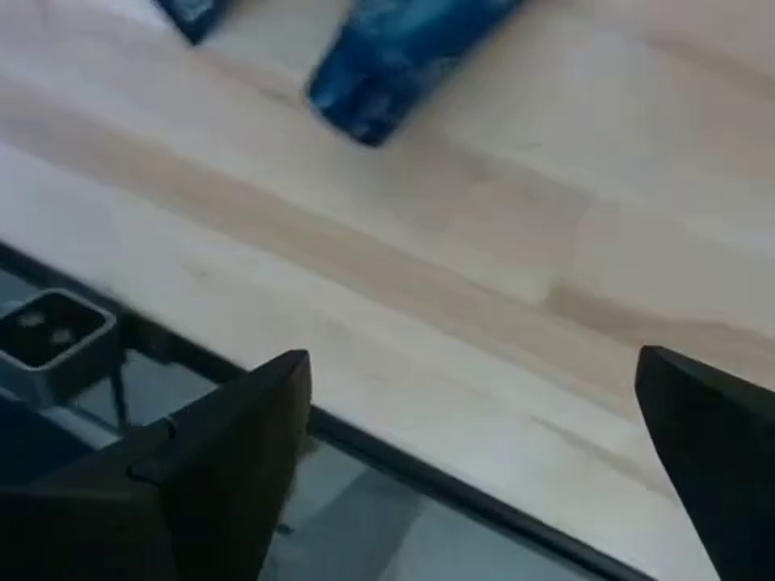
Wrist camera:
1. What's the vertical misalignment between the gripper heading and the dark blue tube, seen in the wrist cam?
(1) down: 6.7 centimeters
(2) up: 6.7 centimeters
2
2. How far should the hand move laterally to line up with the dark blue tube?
left: 1.9 centimeters
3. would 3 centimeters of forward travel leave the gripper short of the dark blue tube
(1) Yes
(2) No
1
